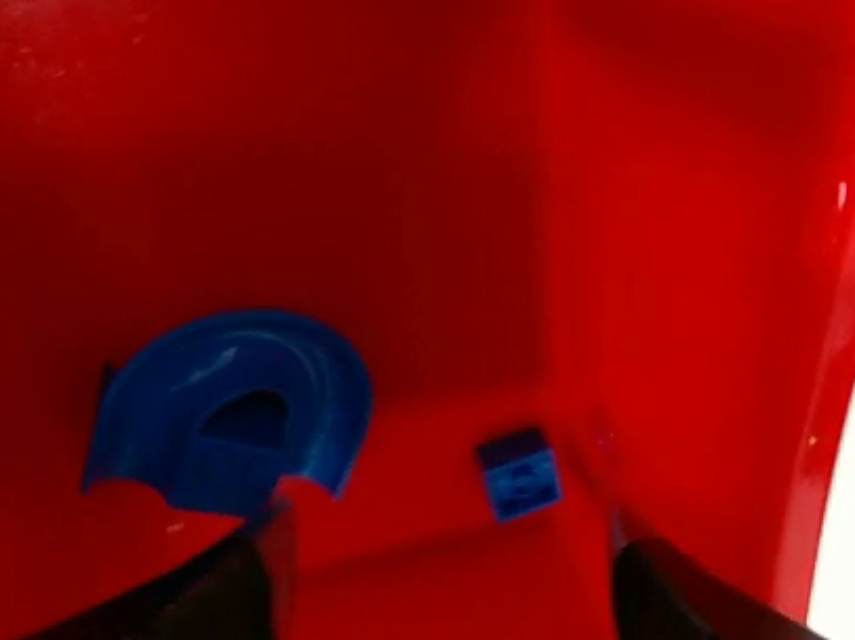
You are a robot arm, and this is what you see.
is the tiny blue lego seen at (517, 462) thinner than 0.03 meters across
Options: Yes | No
Yes

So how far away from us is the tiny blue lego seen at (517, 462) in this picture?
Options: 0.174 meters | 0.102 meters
0.174 meters

